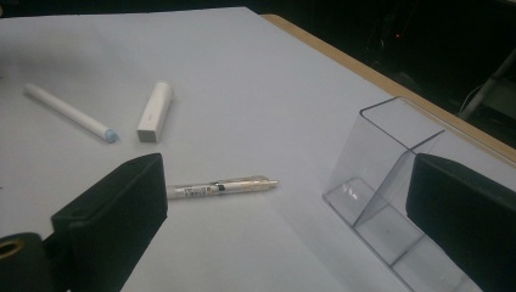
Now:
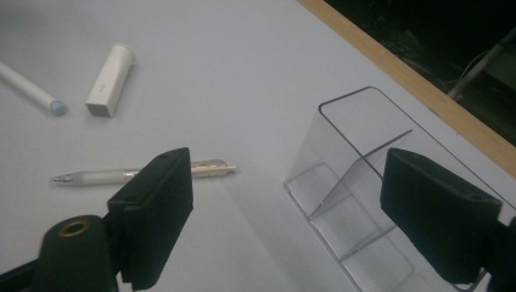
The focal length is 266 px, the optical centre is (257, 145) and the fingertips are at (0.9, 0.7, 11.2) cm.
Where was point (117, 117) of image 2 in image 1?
[162, 143]
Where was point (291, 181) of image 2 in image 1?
[329, 194]
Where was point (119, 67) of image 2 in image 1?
[163, 99]
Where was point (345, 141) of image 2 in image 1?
[389, 137]
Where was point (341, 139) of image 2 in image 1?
[386, 136]
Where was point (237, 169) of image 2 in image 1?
[278, 185]
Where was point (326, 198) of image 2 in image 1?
[366, 208]
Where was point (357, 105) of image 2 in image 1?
[391, 111]
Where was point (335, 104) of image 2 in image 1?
[373, 109]
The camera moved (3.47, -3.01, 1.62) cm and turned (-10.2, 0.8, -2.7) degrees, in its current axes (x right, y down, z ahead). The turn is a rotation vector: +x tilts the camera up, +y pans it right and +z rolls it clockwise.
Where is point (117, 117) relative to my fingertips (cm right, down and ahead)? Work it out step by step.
In image 1: (162, 143)
Lens distortion: small
With the camera's turn undone = (162, 143) rotated by (10.2, -0.8, 2.7) degrees = (157, 90)
Disparity in x = 157 - 117 = 40 px
Pixels from centre = 157 - 257 = -100 px
Depth = (focal length × move right - pixels from centre × move ahead) / disparity = (266 × 3.47 - (-100) × 1.62) / 40 = (923.02 - (-162)) / 40 = 1085.02 / 40 = 27.1 cm
Right of the camera ≈ -14.5 cm
Down from the camera ≈ -2.9 cm
Offset = (right, down, depth) - fingertips = (-14.5, -2.9, 27.1) - (0.9, 0.7, 11.2) = (-15.4, -3.6, 15.9) cm
Would closing now pinch that exact spot? no
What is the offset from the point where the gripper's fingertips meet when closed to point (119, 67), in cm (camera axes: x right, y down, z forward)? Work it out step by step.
In image 1: (163, 99)
Lens distortion: small
With the camera's turn undone = (163, 99) rotated by (10.2, -0.8, 2.7) degrees = (157, 43)
Disparity in x = 157 - 119 = 38 px
Pixels from centre = 157 - 257 = -100 px
Depth = (focal length × move right - pixels from centre × move ahead) / disparity = (266 × 3.47 - (-100) × 1.62) / 38 = (923.02 - (-162)) / 38 = 1085.02 / 38 = 28.6 cm
Right of the camera ≈ -15.0 cm
Down from the camera ≈ -8.6 cm
Offset = (right, down, depth) - fingertips = (-15.0, -8.6, 28.6) - (0.9, 0.7, 11.2) = (-15.9, -9.3, 17.4) cm
Would closing now pinch that exact spot? no
